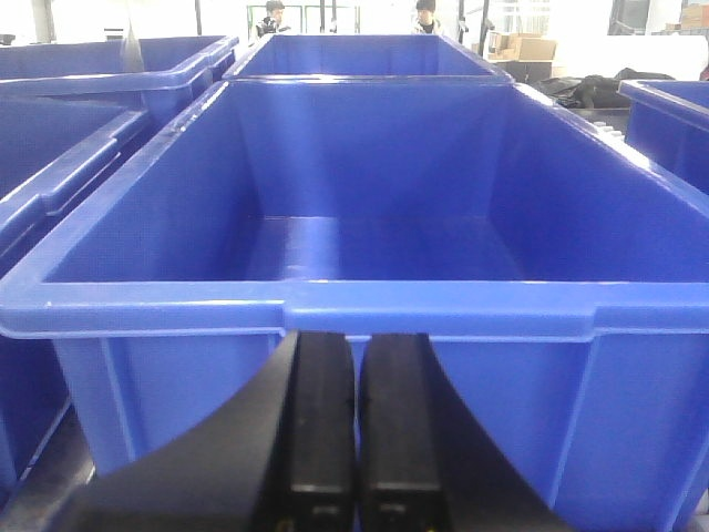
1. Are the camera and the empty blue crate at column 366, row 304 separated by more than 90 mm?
yes
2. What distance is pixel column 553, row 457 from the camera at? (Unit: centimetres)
25.6 cm
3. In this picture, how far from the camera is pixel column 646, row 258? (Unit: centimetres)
34.8 cm
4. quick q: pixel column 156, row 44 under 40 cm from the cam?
no
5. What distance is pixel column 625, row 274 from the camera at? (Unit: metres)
0.371 m
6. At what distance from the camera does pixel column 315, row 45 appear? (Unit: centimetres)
100.4 cm
